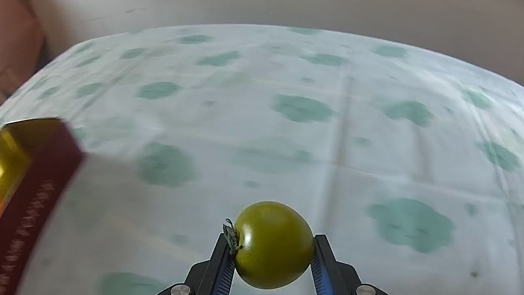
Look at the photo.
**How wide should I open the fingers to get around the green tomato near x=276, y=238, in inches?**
1.2 in

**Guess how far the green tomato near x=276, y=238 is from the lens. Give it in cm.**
9.8 cm

